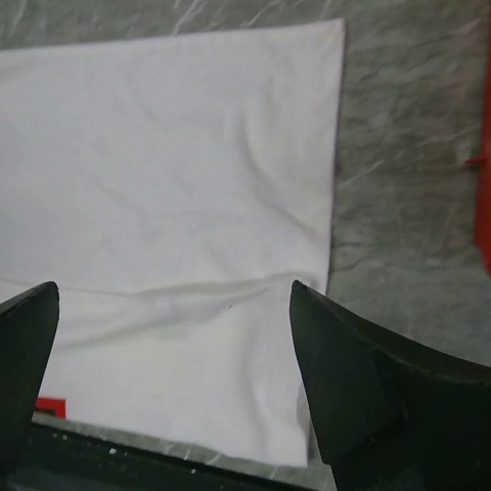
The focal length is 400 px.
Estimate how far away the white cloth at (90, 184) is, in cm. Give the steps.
Real size ~ 34.6 cm
Edge pixels: (75, 420), (99, 44)
Size in the image = sqrt((99 - 75)**2 + (420 - 44)**2) = 377 px
Depth = focal length * real size / size in the image = 400 * 34.6 / 377 = 36.7 cm
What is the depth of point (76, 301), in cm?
37.4
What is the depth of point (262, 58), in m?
0.309
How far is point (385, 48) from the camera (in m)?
0.284
